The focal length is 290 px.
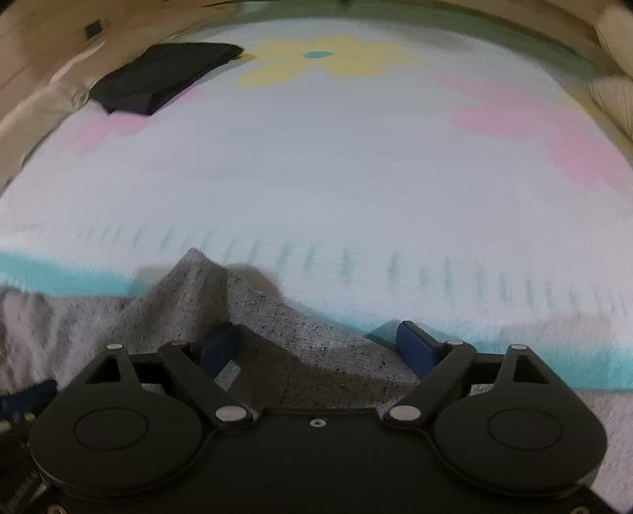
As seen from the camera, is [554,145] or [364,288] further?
[554,145]

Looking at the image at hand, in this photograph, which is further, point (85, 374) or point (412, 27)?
point (412, 27)

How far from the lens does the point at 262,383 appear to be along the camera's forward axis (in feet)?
0.469

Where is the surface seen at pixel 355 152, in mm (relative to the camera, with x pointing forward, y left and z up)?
(270, -33, 114)

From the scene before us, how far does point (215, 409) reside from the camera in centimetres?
6.0

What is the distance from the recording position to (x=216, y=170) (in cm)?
26.5

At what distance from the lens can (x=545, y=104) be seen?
36.2 centimetres

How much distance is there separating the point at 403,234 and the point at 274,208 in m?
0.105

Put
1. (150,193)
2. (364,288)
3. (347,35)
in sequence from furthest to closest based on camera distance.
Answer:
(347,35)
(150,193)
(364,288)

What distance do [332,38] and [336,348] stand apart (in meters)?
0.634

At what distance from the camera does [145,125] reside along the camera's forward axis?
0.337m

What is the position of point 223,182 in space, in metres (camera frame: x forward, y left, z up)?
(0.256, 0.091, 0.081)

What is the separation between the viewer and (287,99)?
335mm

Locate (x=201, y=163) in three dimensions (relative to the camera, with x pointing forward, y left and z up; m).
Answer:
(0.274, 0.123, 0.110)

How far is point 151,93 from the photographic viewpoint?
0.341 meters

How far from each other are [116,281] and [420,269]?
0.792 feet

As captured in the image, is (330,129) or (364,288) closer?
(364,288)

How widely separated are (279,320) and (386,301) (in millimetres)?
75

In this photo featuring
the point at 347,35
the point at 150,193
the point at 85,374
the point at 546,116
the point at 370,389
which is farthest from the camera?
the point at 347,35

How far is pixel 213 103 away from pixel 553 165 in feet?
1.506

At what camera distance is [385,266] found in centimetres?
20.4

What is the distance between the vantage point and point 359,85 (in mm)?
352
